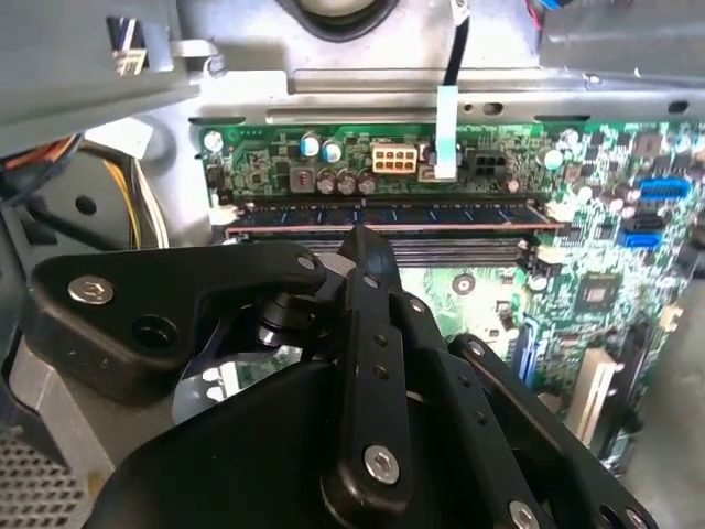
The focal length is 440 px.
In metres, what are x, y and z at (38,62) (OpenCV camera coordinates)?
(-0.068, -0.044, 0.093)

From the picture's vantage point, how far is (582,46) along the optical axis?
0.507 ft

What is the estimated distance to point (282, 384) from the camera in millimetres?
78

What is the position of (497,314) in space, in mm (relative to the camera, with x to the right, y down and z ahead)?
(78, 27, 234)

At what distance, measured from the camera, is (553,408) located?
259 mm

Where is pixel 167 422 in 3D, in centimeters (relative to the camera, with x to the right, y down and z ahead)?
(-2.8, 2.4, 6.6)

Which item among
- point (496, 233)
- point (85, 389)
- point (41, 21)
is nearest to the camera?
point (85, 389)

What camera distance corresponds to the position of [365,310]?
102 millimetres

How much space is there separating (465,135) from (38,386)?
176mm

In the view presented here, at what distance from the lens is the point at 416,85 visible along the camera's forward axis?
19.6cm

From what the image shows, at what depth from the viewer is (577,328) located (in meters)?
0.240

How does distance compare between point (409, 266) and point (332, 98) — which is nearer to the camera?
point (332, 98)

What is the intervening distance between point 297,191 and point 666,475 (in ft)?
0.869

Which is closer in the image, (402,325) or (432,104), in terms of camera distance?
(402,325)

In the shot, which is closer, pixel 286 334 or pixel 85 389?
pixel 85 389

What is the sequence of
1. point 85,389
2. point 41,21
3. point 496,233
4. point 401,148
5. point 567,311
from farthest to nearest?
point 567,311 → point 496,233 → point 401,148 → point 41,21 → point 85,389

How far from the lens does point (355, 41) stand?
0.188 metres

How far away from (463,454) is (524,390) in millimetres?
41

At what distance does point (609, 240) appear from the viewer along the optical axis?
21.6 cm

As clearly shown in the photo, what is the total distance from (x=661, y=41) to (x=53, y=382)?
0.515 ft

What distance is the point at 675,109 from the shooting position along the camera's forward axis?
7.77 inches

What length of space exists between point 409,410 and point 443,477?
16mm
